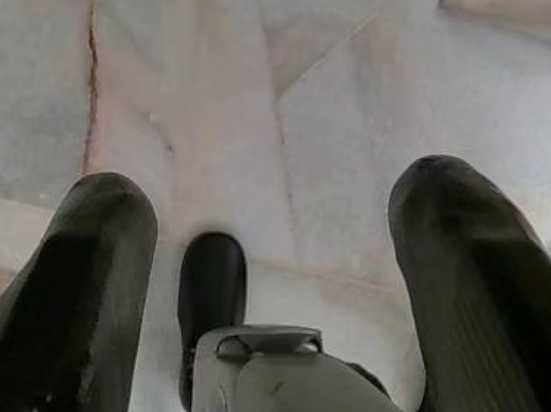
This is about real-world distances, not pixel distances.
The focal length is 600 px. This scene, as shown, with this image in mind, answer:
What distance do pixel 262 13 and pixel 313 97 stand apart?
104mm

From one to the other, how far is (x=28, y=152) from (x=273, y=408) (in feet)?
1.551

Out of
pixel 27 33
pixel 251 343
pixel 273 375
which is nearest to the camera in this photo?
pixel 273 375

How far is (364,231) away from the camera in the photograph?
2.180 ft

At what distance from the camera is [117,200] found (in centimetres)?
8.8

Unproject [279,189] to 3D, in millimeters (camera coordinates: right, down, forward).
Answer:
(4, -18, 648)

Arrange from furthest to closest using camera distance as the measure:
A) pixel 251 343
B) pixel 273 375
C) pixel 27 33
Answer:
pixel 27 33 → pixel 251 343 → pixel 273 375

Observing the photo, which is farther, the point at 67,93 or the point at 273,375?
the point at 67,93

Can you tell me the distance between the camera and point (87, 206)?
84mm

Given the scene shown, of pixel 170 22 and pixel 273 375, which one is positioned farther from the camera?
pixel 170 22

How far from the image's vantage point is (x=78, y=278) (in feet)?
0.221

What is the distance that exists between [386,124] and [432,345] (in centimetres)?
58.9

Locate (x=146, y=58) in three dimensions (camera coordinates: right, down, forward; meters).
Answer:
(-0.135, -0.156, 0.618)

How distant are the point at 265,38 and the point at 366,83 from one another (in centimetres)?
11.9

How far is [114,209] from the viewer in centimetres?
8.4

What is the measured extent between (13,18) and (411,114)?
1.428ft

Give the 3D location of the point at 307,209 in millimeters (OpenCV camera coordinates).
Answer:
(34, 4, 654)

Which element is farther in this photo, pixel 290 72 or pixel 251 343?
pixel 290 72

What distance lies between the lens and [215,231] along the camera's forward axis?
0.641 m

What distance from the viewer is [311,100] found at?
64.7 centimetres

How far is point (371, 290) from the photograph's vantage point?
2.198 ft

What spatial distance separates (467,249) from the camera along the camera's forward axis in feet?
0.263

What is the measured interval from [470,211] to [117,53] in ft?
1.918
